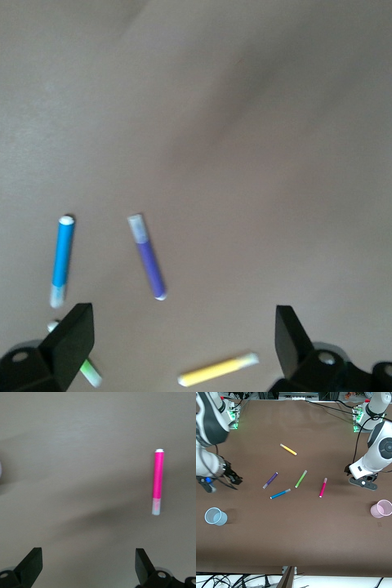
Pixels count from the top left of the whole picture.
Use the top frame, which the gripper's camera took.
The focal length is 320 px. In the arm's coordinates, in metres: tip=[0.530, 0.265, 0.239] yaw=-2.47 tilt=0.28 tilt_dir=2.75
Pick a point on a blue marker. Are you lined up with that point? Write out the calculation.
Blue marker: at (62, 258)
Where the gripper would land: (169, 175)
Gap right in the image ≈ -0.142 m
Gap up in the image ≈ -0.099 m
Image right, in the arm's axes = (cos(yaw), sin(yaw)) = (cos(-2.47), sin(-2.47)) = (-0.783, -0.622)
Image up, in the arm's axes = (-sin(yaw), cos(yaw)) = (0.622, -0.783)
Move = gap right × image right + gap up × image up = -0.142 × (-0.783, -0.622) + (-0.099) × (0.622, -0.783) = (0.050, 0.166) m
Goal = tip + move = (0.530, 0.265) + (0.050, 0.166) = (0.580, 0.431) m
Length of the move = √(0.050² + 0.166²) = 0.173 m
Lined up (within 0.02 m)? 0.173 ≥ 0.02, so no
